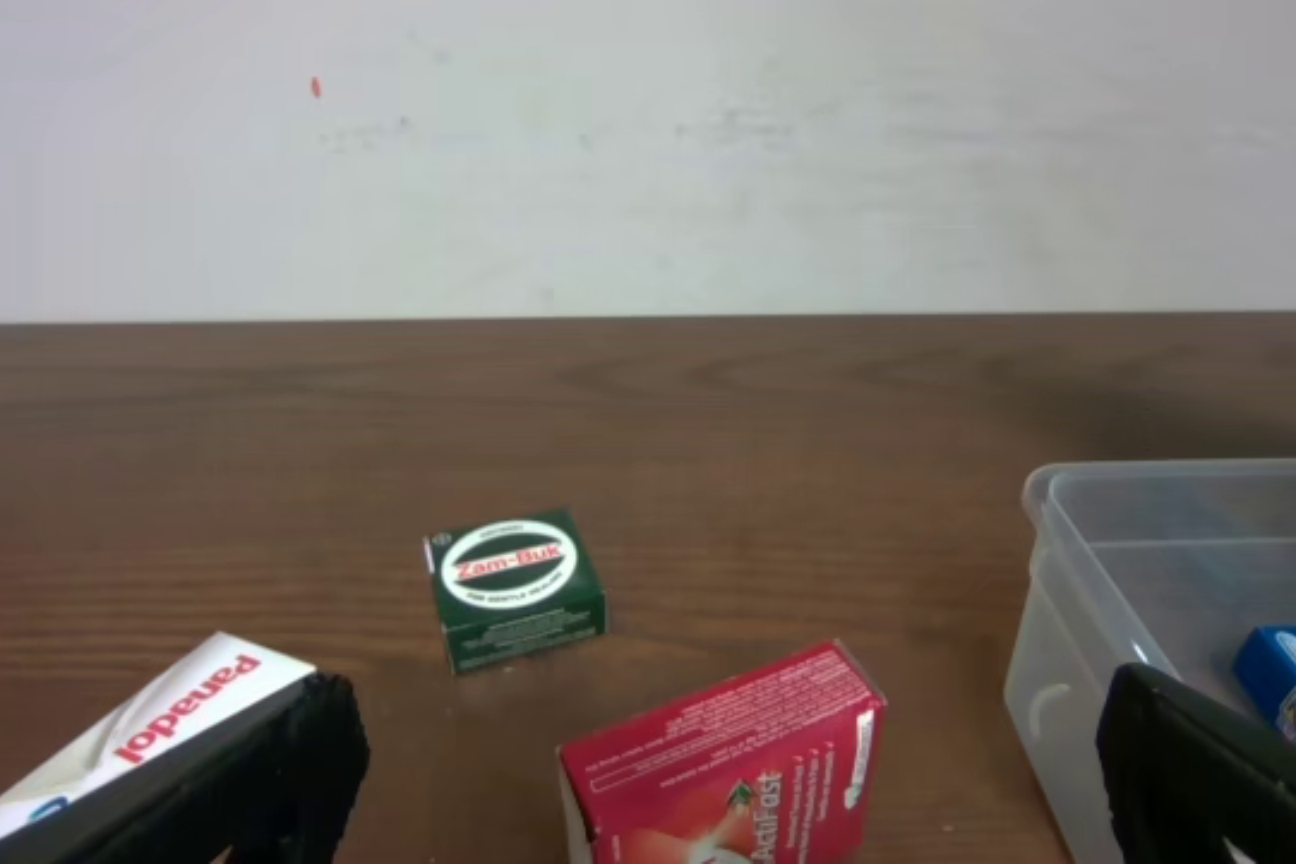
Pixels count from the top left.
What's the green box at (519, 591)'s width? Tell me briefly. The green box at (519, 591): about 2.4 inches.
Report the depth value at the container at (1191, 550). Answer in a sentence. I'd say 11.5 inches.
